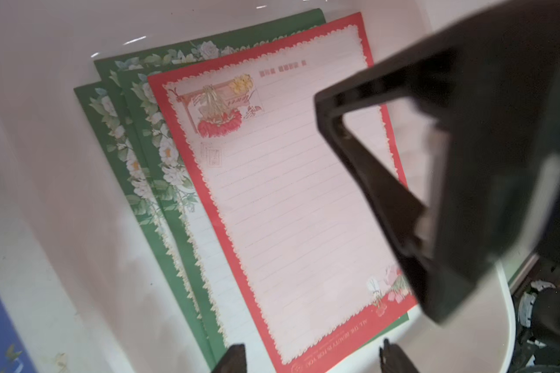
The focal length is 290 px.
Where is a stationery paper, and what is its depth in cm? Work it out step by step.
Pixel: (306, 264)
Endpoints: (254, 47), (343, 358)
Size in the image = √((343 - 254)² + (358 - 47)²) = 323 px
Physical size ≈ 25.1 cm
Depth = focal length × physical size / size in the image = 290 × 25.1 / 323 = 22.5 cm
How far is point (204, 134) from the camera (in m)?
0.210
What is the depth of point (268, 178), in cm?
22.8
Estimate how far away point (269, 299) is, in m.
0.230
